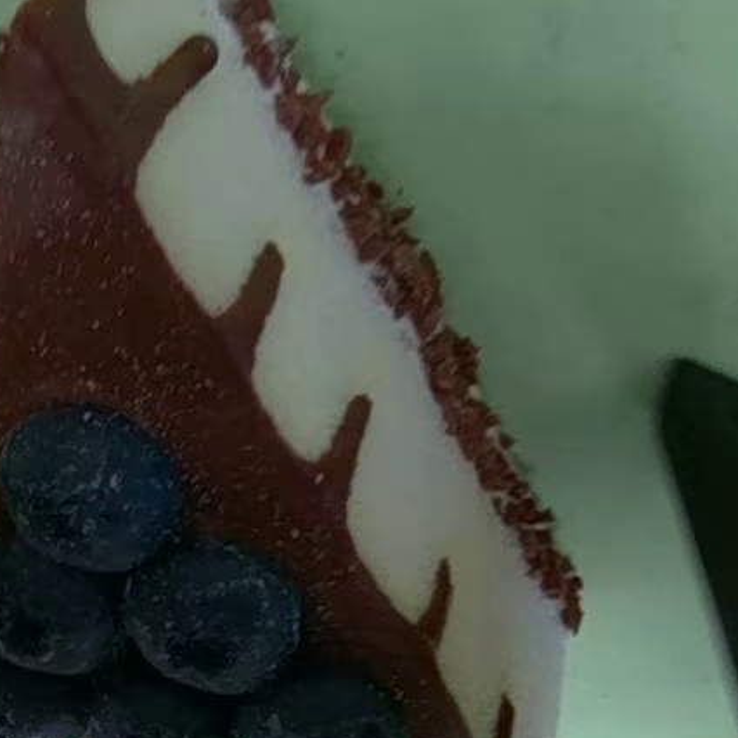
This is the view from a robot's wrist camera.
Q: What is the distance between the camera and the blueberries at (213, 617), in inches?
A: Approx. 3.8 inches
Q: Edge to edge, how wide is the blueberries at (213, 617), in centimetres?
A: Approx. 1.5 centimetres
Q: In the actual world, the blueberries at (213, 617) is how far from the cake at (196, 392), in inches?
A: Approx. 0.8 inches
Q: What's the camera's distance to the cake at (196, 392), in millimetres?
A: Approx. 89 millimetres
